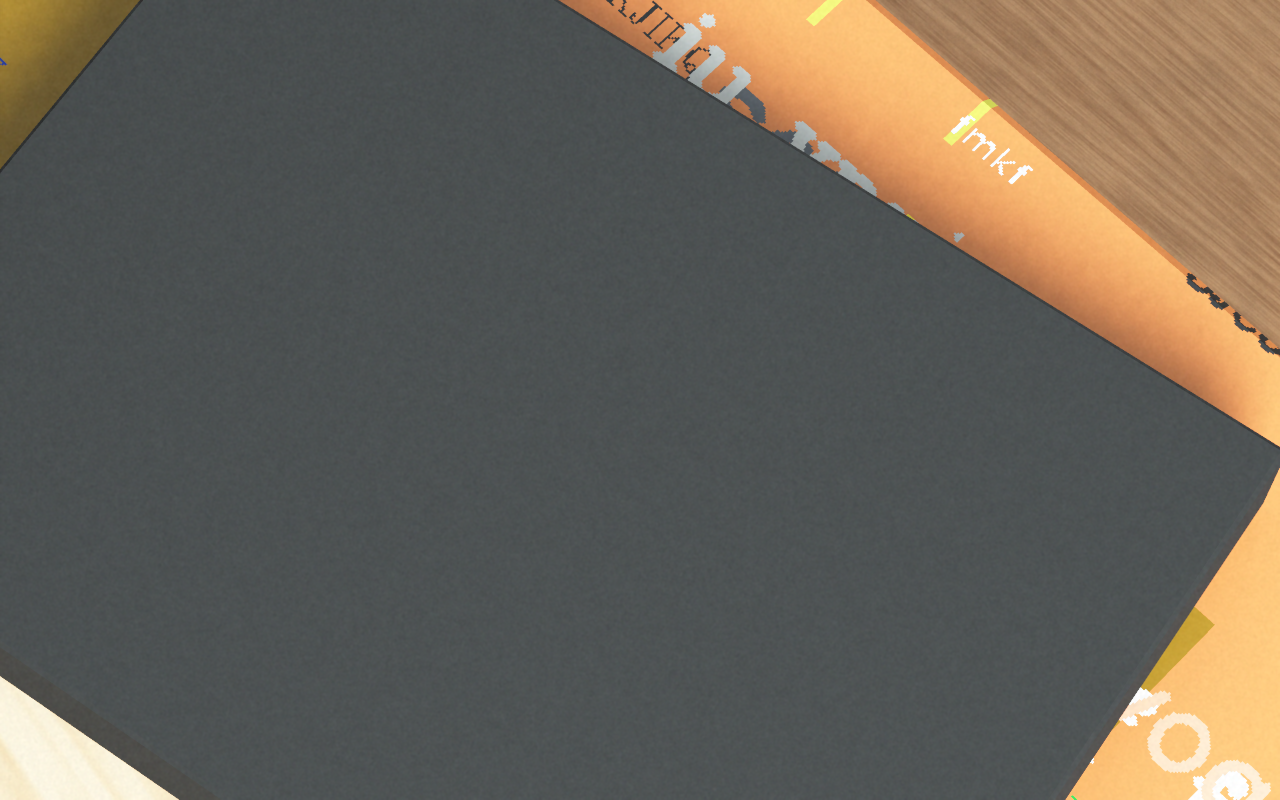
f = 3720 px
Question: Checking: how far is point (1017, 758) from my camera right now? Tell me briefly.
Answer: Approximately 22.4 inches.

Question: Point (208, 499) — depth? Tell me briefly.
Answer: Estimated at 23.0 inches.

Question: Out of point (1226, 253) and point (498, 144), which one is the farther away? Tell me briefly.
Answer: Point (1226, 253) is the more distant one.

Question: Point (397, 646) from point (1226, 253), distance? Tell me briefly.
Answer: 34.6 inches

